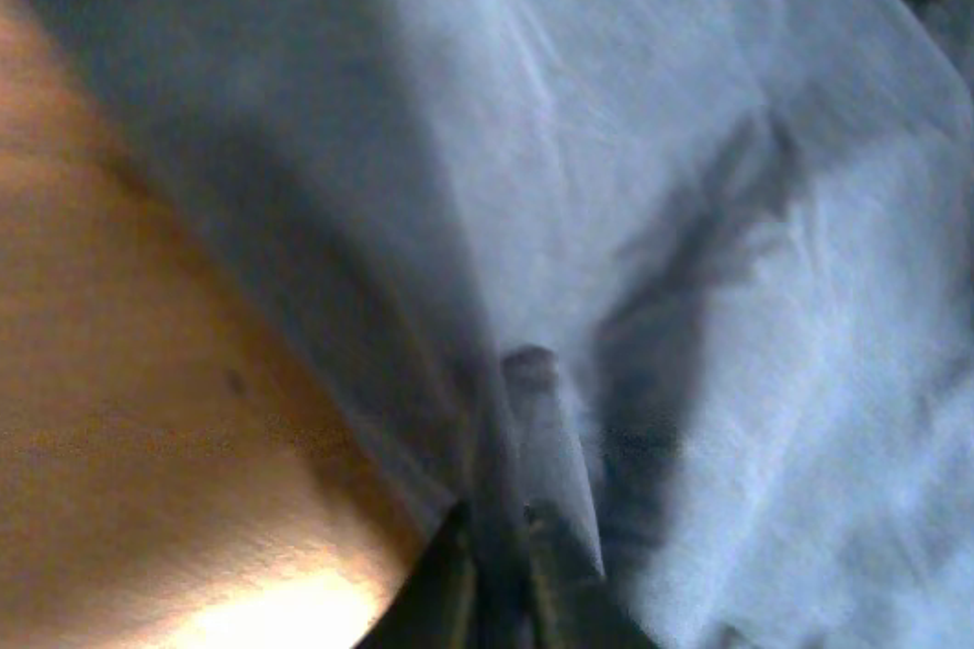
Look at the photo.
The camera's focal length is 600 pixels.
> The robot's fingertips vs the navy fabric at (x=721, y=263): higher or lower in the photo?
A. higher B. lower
B.
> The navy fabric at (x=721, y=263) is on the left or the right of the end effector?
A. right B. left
A.
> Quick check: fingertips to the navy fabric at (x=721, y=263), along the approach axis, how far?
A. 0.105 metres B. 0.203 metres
A.
